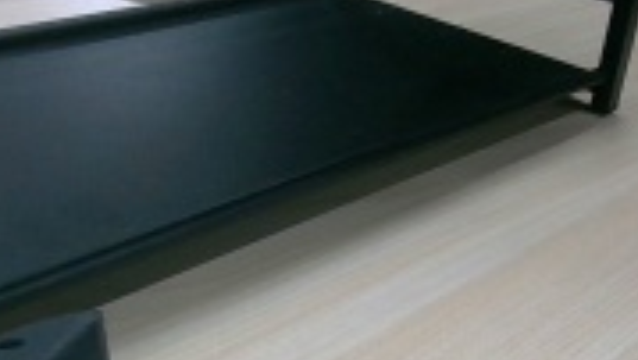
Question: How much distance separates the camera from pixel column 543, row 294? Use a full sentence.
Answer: Pixel column 543, row 294 appears at a camera distance of 22.9 cm.

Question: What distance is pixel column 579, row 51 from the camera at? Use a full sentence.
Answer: The z-distance from the camera to pixel column 579, row 51 is 41.9 cm.

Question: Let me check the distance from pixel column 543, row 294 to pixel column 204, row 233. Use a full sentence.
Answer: Pixel column 204, row 233 lies at a distance from pixel column 543, row 294 of about 10.3 cm.

